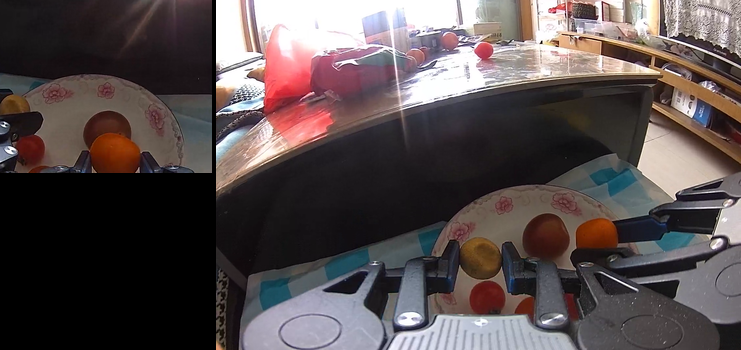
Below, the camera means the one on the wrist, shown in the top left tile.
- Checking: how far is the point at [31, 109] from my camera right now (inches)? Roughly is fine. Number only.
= 10
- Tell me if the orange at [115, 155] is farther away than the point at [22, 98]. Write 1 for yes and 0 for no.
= 0
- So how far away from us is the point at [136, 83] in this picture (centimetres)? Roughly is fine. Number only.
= 28
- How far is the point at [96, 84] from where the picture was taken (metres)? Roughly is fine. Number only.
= 0.26
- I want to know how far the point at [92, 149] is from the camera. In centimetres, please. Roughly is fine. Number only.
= 14
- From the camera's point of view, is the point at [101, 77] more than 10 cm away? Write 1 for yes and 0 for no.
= 1
